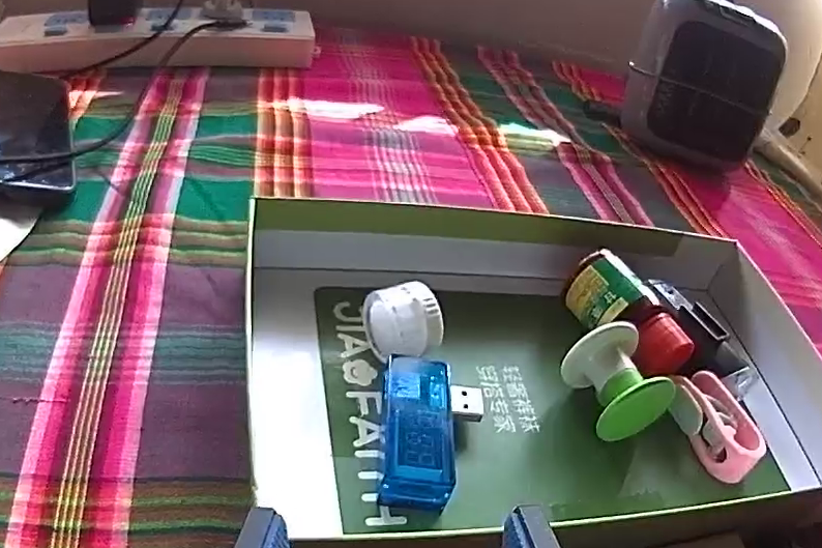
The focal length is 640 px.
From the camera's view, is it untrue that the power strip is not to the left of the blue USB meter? yes
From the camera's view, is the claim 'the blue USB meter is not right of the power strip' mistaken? yes
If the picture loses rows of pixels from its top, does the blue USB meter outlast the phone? yes
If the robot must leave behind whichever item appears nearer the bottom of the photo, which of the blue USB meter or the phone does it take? the phone
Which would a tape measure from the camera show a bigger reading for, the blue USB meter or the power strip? the power strip
